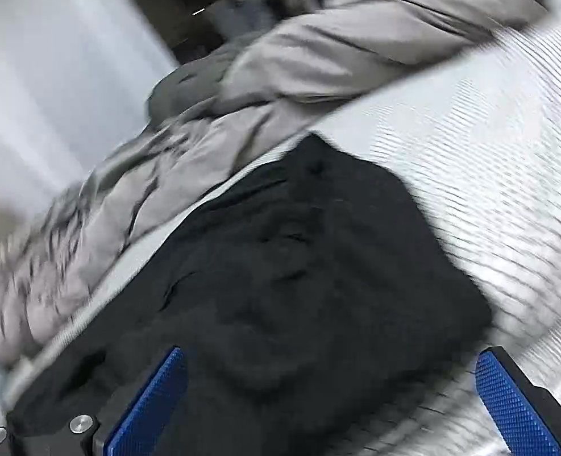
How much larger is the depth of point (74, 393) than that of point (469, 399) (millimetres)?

Point (74, 393) is 196 millimeters farther back.

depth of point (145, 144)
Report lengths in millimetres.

The camera is 862 millimeters from point (145, 144).

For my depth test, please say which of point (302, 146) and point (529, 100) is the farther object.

It's point (302, 146).

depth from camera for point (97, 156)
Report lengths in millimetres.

1973 millimeters or so.

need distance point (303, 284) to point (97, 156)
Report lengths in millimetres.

About 2180 millimeters.

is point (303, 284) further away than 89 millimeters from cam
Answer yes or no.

yes

